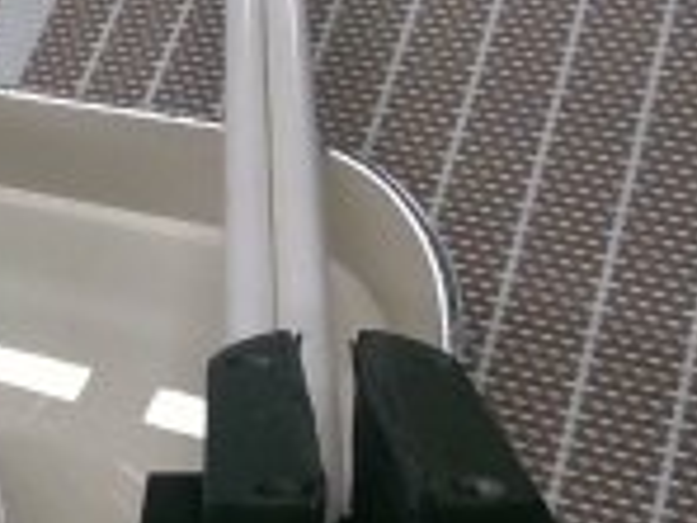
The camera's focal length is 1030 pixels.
> If you measured straight from the square white plate @ <148, 289> to the spot at pixel <256, 520> with a ruler, what would you get?
3.2in
> If you measured straight from the spot at pixel <129, 157> to the spot at pixel <685, 25> with a ruler, what would you get?
3.4in
> If you measured straight from the spot at pixel <543, 346> to the spot at pixel <68, 473> with a ruler, what would you get?
2.7in
> If you measured straight from the spot at pixel <619, 219> to the spot at pixel <294, 252> with a ruler, what would you get?
2.4in
> In terms of depth, which comes first from the camera: the spot at pixel <294, 252> or the square white plate @ <148, 289>?
the spot at pixel <294, 252>
> Camera distance of the spot at pixel <68, 473>?
5.5in
> Is it the spot at pixel <543, 346> or the spot at pixel <256, 520> that's closer to the camera?
the spot at pixel <256, 520>
